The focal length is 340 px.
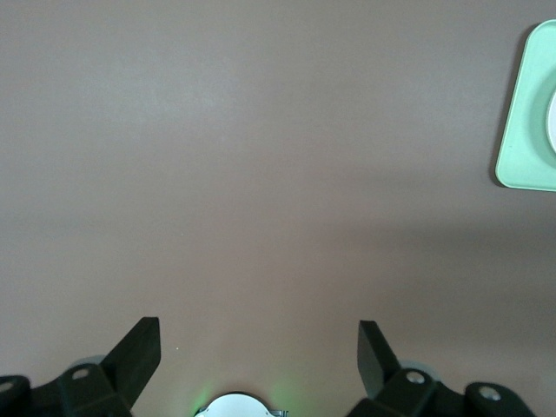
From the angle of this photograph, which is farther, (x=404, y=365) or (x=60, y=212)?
(x=404, y=365)

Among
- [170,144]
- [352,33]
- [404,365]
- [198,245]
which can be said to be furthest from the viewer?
[404,365]

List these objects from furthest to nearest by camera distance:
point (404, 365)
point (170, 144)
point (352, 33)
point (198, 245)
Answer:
point (404, 365) → point (198, 245) → point (170, 144) → point (352, 33)

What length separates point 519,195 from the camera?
59.2 centimetres

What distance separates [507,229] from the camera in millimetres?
606

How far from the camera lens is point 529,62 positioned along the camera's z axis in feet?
1.781

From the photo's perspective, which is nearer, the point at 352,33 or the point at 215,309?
the point at 352,33

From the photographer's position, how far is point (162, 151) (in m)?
0.589

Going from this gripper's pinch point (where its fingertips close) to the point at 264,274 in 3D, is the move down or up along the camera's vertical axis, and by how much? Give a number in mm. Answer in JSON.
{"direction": "down", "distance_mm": 56}

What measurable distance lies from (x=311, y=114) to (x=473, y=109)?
27.3 centimetres

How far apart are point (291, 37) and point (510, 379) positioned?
2.521 feet

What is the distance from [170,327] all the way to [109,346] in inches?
5.31

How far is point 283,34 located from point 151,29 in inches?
8.51

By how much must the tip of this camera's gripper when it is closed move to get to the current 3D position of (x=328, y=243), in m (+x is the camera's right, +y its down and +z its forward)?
(0.098, -0.005, 0.454)

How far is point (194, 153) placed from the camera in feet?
1.931

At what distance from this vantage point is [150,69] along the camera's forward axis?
0.560m

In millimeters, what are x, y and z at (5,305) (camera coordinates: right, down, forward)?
(-543, 184, 659)

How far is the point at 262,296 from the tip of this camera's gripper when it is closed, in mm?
489

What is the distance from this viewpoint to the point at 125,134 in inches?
22.98

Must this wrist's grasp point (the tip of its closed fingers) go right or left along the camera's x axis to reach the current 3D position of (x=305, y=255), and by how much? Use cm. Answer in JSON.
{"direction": "right", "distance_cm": 5.6}

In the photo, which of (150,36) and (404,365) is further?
(404,365)

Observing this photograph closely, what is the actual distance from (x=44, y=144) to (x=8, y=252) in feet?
0.739

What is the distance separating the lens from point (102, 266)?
638mm

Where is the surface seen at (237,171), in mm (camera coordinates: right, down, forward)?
(-76, -72, 594)

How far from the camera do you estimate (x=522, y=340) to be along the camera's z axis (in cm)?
64.9

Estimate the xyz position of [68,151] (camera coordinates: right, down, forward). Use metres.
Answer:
(-0.377, -0.108, 0.592)

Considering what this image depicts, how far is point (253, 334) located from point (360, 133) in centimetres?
42.8
